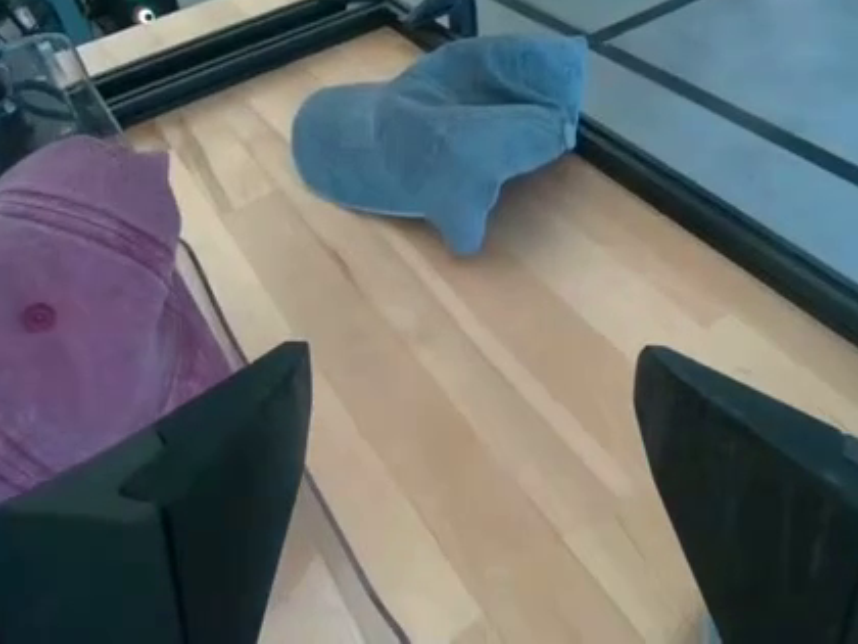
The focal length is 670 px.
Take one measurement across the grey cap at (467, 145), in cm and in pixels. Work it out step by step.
True size ≈ 20.1 cm
Endpoints: (293, 145), (573, 145)
Size in pixels = 573 - 293 = 280 px
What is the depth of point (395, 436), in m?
0.342
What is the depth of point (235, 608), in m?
0.077
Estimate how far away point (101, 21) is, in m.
2.405
